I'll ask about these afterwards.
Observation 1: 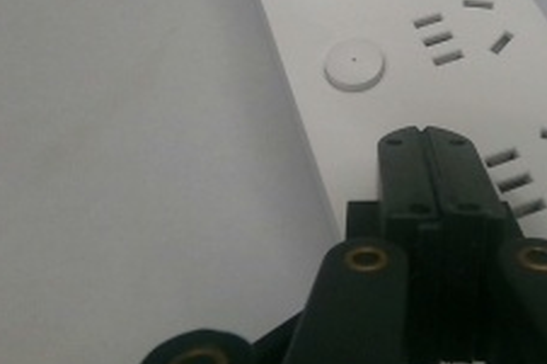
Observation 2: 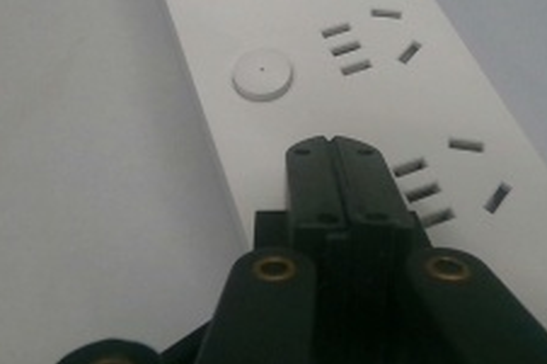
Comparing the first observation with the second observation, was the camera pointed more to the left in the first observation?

yes

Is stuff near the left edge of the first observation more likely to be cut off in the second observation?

yes

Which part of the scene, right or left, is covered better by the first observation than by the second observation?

left

